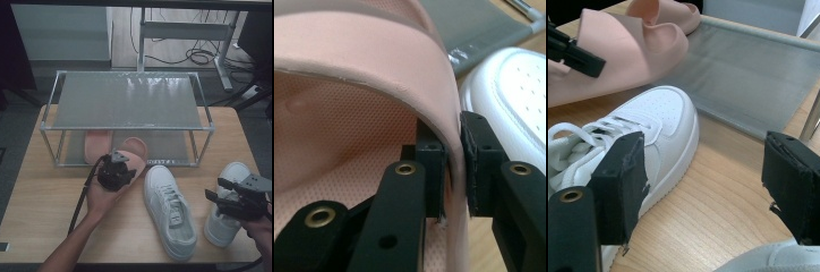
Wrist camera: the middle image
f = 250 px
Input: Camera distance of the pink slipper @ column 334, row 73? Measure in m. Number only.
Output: 0.07
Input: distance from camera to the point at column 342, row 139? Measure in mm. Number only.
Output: 162
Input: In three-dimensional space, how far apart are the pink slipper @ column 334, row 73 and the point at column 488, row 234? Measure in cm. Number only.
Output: 14
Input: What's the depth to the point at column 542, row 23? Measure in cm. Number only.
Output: 26
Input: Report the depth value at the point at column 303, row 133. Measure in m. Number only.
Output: 0.15
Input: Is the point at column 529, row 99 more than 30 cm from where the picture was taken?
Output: no
